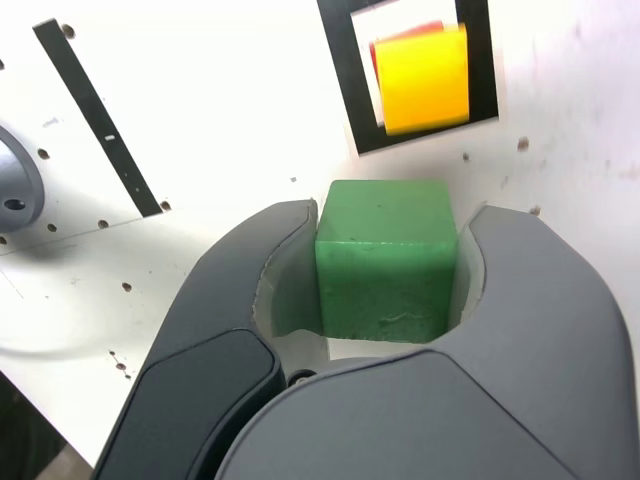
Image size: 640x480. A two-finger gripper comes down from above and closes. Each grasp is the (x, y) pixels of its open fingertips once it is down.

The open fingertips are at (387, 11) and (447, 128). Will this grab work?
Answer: Yes

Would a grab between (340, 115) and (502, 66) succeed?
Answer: Yes

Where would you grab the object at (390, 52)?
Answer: [[357, 87], [477, 64]]

